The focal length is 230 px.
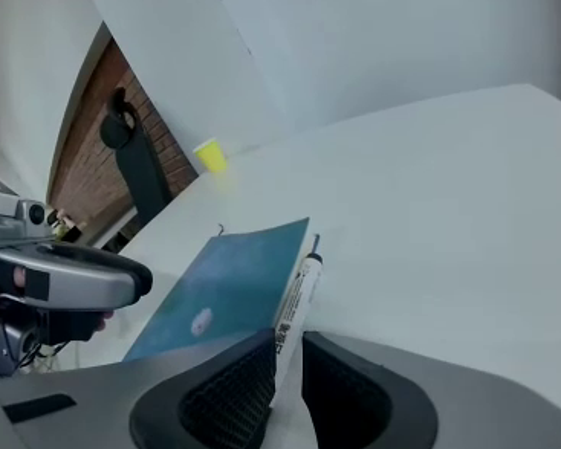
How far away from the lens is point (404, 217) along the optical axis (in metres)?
0.179

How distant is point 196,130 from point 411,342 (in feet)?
2.318

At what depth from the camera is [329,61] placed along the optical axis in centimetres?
51.8

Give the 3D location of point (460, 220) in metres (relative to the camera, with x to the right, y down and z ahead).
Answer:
(0.137, -0.002, 0.148)

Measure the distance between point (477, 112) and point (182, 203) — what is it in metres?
0.583

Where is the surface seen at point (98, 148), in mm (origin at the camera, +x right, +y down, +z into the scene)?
(-1241, -505, 1298)

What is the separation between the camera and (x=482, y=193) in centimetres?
15.3

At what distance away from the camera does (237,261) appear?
0.220m

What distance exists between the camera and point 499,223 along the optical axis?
12.7 cm

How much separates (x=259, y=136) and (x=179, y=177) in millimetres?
769

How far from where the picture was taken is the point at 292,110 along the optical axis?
21.14 inches

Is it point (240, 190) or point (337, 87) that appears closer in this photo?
point (240, 190)

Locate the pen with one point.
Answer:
(297, 284)

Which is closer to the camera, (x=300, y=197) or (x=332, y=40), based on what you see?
(x=300, y=197)

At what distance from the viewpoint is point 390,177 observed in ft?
0.751

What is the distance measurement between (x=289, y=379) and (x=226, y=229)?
213mm

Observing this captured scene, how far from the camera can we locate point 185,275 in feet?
0.836

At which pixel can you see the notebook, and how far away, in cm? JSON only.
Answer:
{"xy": [219, 284], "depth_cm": 20.9}

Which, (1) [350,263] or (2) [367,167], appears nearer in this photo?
(1) [350,263]
